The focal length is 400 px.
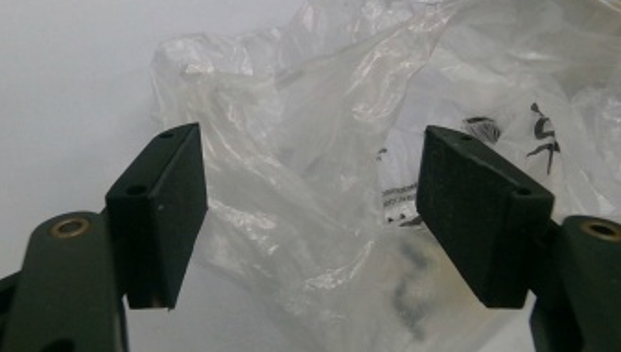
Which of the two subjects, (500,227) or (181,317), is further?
(181,317)

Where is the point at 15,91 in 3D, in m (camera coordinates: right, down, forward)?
(-0.183, -0.053, 0.234)

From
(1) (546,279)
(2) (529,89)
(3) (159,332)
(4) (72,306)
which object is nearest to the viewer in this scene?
(4) (72,306)

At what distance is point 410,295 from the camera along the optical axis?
211 millimetres

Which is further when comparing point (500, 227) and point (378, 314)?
point (378, 314)

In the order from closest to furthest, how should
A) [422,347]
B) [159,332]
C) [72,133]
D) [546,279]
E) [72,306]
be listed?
1. [72,306]
2. [546,279]
3. [159,332]
4. [422,347]
5. [72,133]

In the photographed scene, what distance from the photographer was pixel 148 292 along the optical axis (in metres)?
0.079

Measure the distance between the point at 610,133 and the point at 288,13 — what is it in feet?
0.945

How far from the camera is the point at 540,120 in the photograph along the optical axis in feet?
0.830

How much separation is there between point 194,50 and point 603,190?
0.291 meters

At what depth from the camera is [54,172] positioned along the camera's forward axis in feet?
0.681

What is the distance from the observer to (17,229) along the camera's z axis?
0.185 meters

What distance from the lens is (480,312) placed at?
0.215m

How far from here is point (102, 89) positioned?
0.250m

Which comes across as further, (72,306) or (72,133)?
(72,133)

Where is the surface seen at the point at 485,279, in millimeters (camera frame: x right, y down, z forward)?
(37, 22, 88)

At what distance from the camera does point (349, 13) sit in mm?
244

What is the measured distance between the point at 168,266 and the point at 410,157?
0.691 ft

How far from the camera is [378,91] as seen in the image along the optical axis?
0.181m

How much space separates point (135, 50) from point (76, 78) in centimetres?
4.7

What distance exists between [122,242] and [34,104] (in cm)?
21.3

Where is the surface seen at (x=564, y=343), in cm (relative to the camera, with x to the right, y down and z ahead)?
(4.2, 2.8, 6.9)

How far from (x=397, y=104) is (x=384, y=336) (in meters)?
0.110
